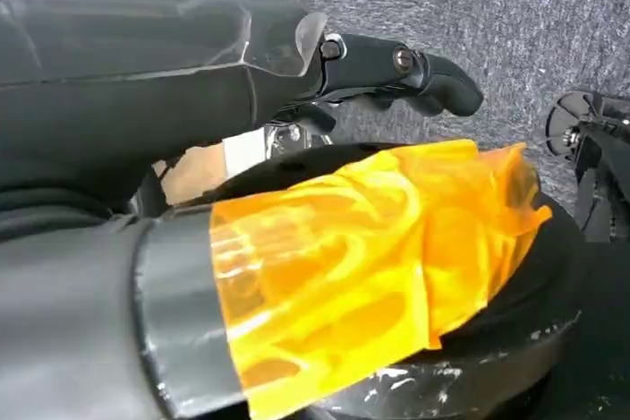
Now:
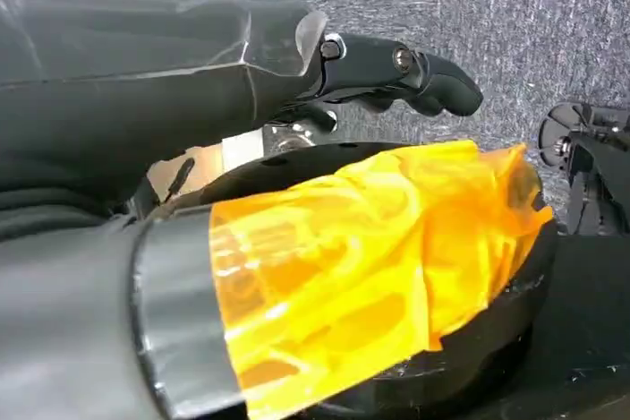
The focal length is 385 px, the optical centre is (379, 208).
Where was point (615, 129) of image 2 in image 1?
[625, 121]
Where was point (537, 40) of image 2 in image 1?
[551, 24]
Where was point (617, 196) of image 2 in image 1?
[629, 197]
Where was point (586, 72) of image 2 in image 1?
[600, 61]
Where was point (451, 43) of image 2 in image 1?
[461, 23]
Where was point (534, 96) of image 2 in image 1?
[544, 82]
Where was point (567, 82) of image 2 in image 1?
[579, 70]
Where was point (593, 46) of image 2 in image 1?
[610, 33]
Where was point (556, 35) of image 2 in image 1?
[571, 19]
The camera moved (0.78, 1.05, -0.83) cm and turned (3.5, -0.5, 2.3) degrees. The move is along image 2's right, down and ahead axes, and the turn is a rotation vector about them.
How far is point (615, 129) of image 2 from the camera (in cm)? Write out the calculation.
Same point in image 1: (625, 121)
Lens distortion: small
Without the rotation = (625, 121) rotated by (-3.5, 0.5, -2.3) degrees = (623, 135)
Shift in x = 623 - 615 = 8 px, too small to triangulate
Depth by eye ~ 53.5 cm
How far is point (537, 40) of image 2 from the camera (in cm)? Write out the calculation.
Same point in image 1: (551, 24)
Lens distortion: small
Without the rotation = (551, 24) rotated by (-3.5, 0.5, -2.3) degrees = (543, 45)
Shift in x = 543 - 537 = 6 px, too small to triangulate
Depth by eye ~ 64.3 cm
